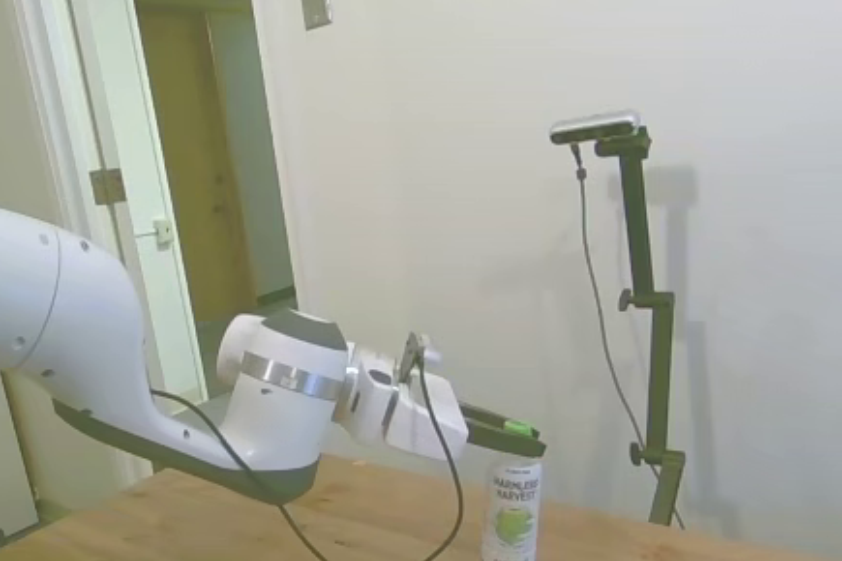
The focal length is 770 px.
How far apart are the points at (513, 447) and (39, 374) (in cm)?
47.5
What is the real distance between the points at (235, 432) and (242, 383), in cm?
4.5
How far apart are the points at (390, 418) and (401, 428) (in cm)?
1.6
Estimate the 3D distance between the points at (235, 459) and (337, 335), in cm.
14.6
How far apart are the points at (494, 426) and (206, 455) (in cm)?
31.0
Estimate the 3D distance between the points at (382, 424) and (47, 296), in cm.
33.8
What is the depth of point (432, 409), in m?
0.759
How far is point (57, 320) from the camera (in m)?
0.522
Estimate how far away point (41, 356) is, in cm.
53.3
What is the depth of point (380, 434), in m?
0.748
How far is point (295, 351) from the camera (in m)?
0.680
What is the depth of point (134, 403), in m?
0.590
